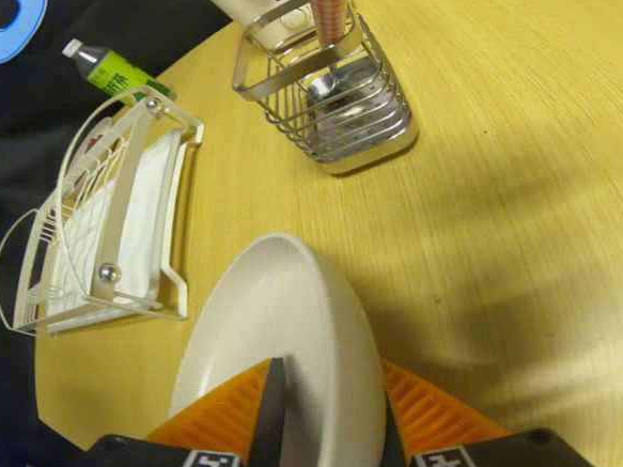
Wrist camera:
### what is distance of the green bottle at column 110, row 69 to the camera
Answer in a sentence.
It's about 38.0 cm away.

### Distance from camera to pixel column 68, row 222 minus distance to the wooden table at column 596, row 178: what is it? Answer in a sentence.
Pixel column 68, row 222 is farther by 39.8 cm.

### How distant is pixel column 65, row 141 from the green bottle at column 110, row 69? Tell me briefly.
Looks like 57.6 cm.

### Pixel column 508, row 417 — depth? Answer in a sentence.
It's 11.6 cm away.

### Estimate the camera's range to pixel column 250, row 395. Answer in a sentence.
I'd estimate 11.2 cm.

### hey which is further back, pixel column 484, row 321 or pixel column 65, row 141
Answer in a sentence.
Pixel column 65, row 141 is the farther one.

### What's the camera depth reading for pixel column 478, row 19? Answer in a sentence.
The depth is 20.4 cm.

